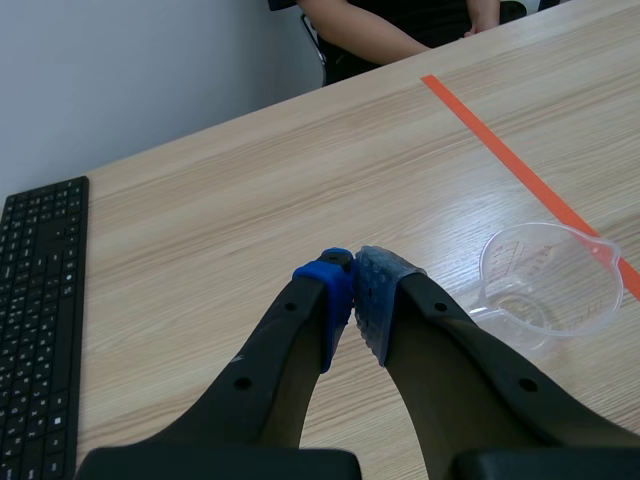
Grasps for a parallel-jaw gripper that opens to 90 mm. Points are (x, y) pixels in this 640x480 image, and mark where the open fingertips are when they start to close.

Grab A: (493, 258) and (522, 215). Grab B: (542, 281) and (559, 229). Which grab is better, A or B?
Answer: B

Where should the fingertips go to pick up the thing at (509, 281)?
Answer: [[557, 306], [632, 343]]

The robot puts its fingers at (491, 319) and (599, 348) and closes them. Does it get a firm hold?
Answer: No

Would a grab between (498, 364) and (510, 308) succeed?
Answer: Yes

